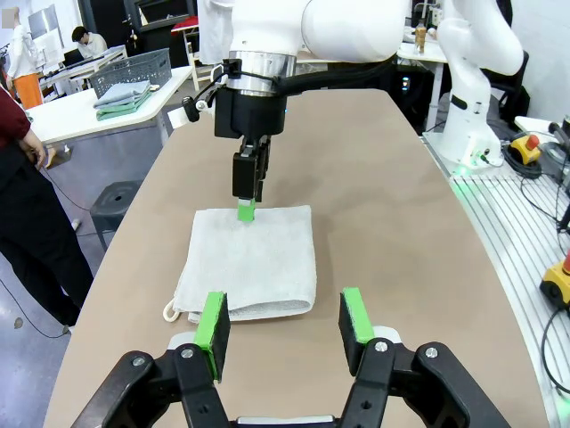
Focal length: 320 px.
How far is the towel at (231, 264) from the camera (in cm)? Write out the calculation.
Physical size ≈ 18.2 cm
Edge pixels: (184, 266), (314, 261)
Size in the image = √((314 - 184)² + (266 - 261)²) = 130 px
Depth = focal length × physical size / size in the image = 320 × 18.2 / 130 = 44.8 cm
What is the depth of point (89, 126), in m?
0.948
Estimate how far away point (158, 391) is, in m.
0.091
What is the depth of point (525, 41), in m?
1.855
